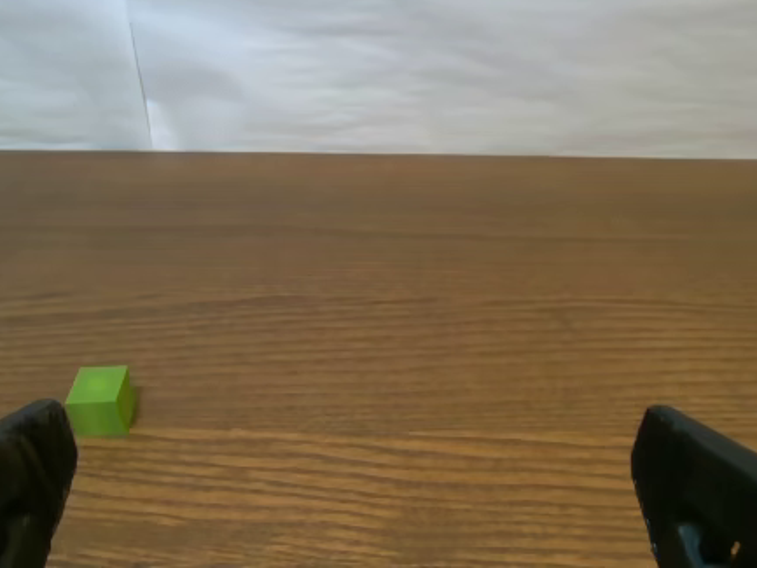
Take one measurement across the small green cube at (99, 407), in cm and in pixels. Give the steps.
Physical size: about 3.5 cm
Opposite edges: (98, 367), (101, 433)
Size in pixels = sqrt((101 - 98)^2 + (433 - 367)^2) = 66 px
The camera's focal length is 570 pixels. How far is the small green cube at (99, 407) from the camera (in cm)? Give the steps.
Distance = focal length * physical size / size in pixels = 570 * 3.5 / 66 = 30.2 cm
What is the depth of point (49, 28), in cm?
56.7
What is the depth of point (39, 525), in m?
0.089
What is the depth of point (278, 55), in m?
0.575
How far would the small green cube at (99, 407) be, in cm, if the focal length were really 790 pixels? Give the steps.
Distance = focal length * physical size / size in pixels = 790 * 3.5 / 66 = 41.9 cm
